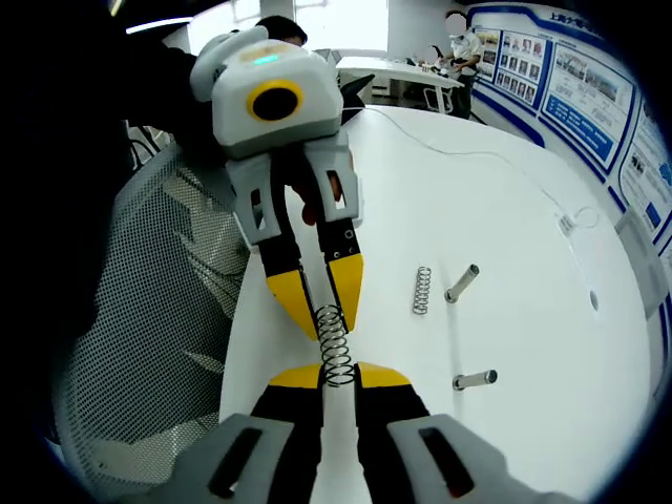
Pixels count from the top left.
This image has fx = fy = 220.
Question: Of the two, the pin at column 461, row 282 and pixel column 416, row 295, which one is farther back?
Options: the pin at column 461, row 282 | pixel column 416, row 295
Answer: pixel column 416, row 295

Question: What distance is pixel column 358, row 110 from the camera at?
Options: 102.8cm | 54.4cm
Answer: 54.4cm

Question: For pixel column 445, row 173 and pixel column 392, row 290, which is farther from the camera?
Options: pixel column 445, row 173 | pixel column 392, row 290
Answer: pixel column 445, row 173

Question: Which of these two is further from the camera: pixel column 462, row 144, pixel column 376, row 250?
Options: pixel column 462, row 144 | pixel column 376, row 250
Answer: pixel column 462, row 144

